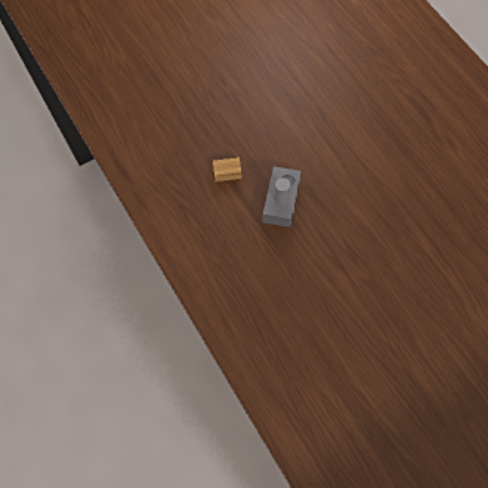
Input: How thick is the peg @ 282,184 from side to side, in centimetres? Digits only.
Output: 2
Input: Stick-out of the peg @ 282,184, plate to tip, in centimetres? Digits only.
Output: 4
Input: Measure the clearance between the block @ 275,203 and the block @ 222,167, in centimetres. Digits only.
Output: 4
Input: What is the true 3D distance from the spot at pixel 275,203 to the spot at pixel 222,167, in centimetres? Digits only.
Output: 9
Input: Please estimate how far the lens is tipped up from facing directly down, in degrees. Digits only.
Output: 25
